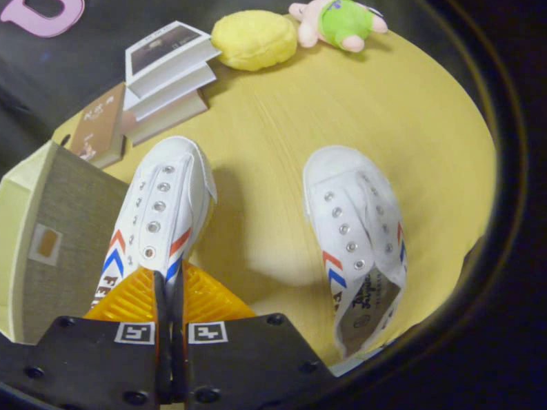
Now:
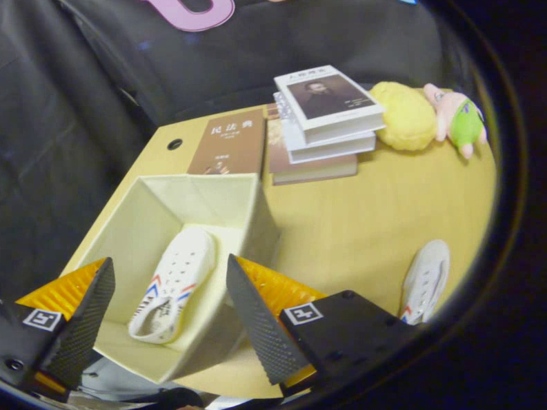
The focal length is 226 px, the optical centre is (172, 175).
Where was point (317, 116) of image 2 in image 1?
[142, 68]
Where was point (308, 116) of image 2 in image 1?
[135, 71]
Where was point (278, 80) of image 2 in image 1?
[127, 51]
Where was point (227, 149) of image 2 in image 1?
[92, 128]
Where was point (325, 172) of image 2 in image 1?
[173, 118]
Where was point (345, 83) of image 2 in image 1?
[182, 30]
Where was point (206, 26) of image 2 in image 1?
[65, 27]
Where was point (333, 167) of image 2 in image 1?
[179, 110]
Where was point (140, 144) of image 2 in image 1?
hidden
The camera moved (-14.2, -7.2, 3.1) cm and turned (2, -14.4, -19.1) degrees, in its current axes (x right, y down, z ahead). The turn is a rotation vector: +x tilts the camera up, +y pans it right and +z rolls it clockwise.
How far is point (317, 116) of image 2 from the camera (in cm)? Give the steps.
Match in image 1: (142, 68)
Lens distortion: too large to triangulate
Estimated depth ≈ 31.6 cm
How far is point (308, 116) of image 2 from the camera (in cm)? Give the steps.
Match in image 1: (135, 71)
Lens distortion: too large to triangulate
Estimated depth ≈ 33.0 cm
